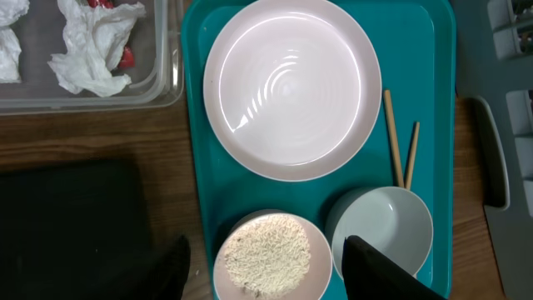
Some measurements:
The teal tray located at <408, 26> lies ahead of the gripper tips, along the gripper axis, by 27.3 centimeters.
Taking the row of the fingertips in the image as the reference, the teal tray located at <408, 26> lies above it.
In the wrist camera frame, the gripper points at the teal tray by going up.
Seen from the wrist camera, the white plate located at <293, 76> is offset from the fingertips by 2.8 centimeters right.
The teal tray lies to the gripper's right.
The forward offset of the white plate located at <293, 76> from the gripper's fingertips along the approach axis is 22.1 centimeters.
